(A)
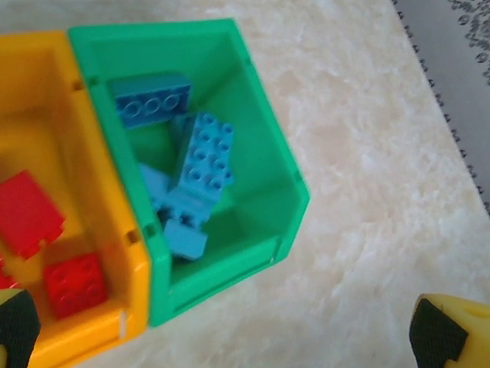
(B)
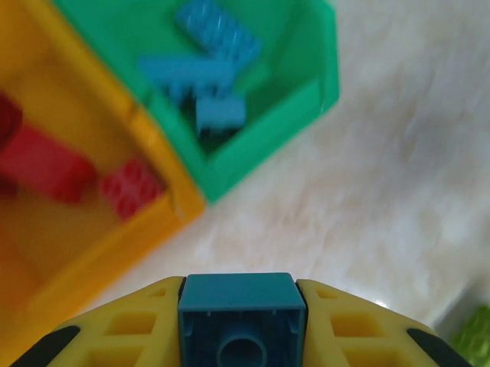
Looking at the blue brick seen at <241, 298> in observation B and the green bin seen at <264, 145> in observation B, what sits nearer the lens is the blue brick.
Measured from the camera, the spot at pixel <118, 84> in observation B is 5.7 in away.
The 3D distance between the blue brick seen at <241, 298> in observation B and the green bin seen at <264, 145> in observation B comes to 5.3 in.
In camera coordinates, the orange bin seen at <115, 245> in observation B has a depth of 6.5 in.
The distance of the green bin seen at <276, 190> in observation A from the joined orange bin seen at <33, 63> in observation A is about 7.0 in.
